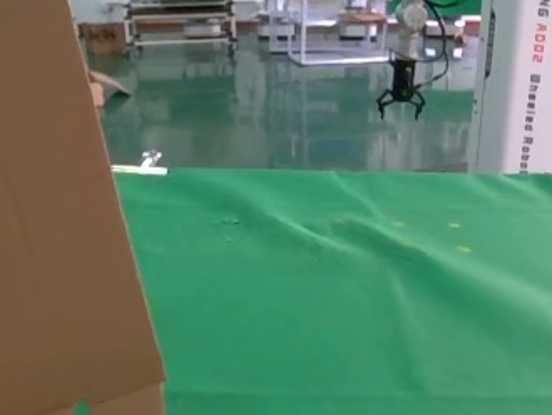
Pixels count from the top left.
What's the distance from my viewpoint to the surface at 283,77?
A: 15.5 ft B: 3.6 ft C: 7.4 ft
A

What's the distance from my viewpoint to the surface at 219,54?
A: 17.4 ft B: 4.5 ft C: 8.8 ft D: 2.3 ft
A

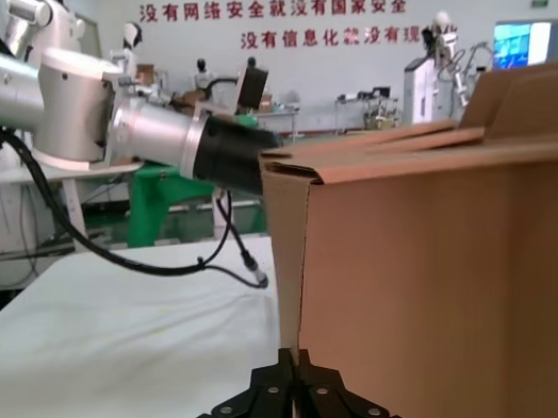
What's the distance from my viewpoint to the surface at 59,5?
A: 11.4 ft B: 46.1 ft C: 5.6 ft D: 22.9 ft
C

What's the distance from my viewpoint to the surface at 390,82?
A: 60.2 ft B: 17.5 ft C: 32.5 ft D: 111.7 ft
B

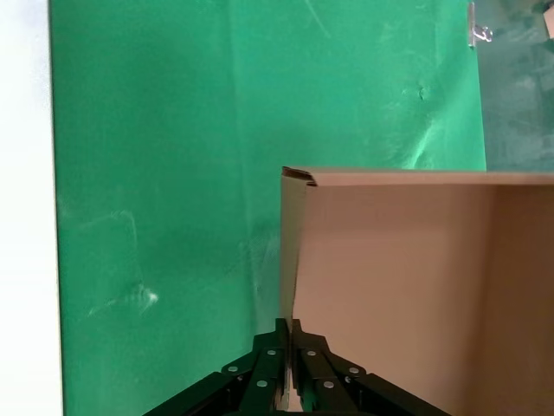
What's the distance from my viewpoint to the surface at 288,59?
A: 3.3 ft B: 6.1 ft C: 1.8 ft D: 1.0 ft
D

What's the distance from my viewpoint to the surface at 538,138?
A: 4.3 ft B: 2.0 ft C: 1.0 ft D: 9.0 ft
D

